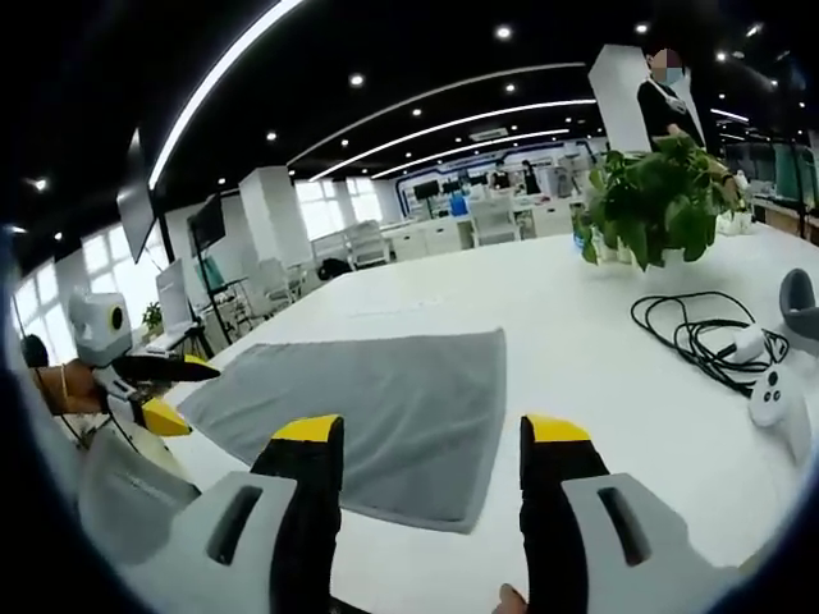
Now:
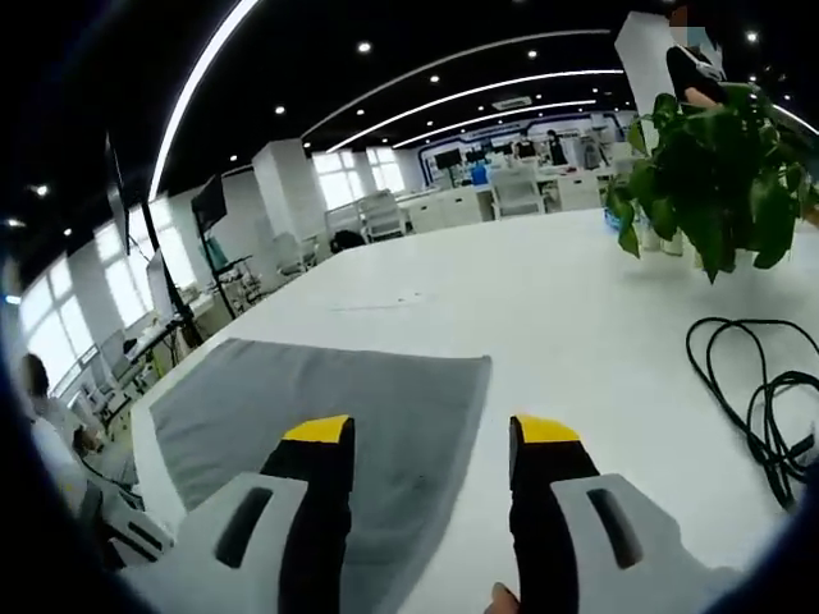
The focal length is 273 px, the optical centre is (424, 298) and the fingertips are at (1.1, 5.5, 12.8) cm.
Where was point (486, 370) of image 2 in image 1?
[502, 338]
